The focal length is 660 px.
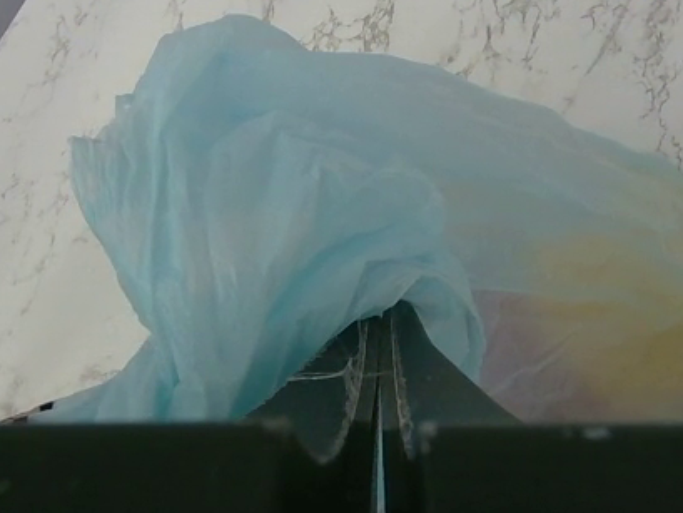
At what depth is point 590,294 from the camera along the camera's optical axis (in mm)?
278

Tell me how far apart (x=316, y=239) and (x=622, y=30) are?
285 millimetres

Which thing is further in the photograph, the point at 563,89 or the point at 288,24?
the point at 288,24

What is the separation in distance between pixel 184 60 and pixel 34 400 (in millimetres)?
431

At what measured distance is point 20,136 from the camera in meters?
0.609

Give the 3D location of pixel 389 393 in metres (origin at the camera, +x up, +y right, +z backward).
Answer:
(-0.018, 0.007, -0.089)

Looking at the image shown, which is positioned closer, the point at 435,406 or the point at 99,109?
the point at 435,406

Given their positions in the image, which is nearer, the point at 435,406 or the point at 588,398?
the point at 435,406

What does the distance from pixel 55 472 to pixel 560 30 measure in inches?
14.79

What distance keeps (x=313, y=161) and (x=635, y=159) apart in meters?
0.234

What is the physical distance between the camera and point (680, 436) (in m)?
0.033

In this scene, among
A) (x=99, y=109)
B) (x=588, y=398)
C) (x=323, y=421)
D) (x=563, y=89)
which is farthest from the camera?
(x=99, y=109)

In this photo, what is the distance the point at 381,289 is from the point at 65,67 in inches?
22.39

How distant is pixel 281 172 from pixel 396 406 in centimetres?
6.3

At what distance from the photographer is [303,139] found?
0.447 ft

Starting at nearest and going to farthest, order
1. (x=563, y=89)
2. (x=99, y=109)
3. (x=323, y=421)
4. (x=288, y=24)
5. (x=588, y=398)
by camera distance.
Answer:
(x=323, y=421) < (x=588, y=398) < (x=563, y=89) < (x=288, y=24) < (x=99, y=109)

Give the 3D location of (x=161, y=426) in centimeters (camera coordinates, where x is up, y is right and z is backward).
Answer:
(-0.9, -0.9, -3.6)

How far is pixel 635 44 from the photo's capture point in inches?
12.98

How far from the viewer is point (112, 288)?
0.488 m

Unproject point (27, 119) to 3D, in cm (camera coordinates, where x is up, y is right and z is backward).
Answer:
(12.7, -28.8, -61.2)

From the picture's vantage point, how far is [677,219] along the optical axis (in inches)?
11.17

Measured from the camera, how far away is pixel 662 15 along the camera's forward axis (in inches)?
12.83

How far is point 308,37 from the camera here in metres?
0.455
